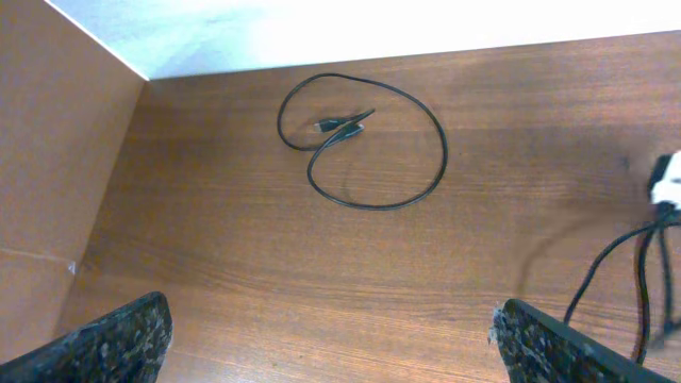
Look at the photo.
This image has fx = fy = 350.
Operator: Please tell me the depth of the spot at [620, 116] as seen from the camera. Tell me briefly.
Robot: The z-distance from the camera to the spot at [620, 116] is 18.1 inches.
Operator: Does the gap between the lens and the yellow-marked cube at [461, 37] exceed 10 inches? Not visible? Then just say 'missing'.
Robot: missing
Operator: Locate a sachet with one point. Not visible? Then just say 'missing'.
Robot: missing
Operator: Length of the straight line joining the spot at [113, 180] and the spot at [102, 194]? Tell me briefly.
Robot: Between the spot at [113, 180] and the spot at [102, 194], the distance is 1.3 inches.
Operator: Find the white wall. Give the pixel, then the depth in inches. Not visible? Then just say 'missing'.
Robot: [318, 26], 22.2 inches
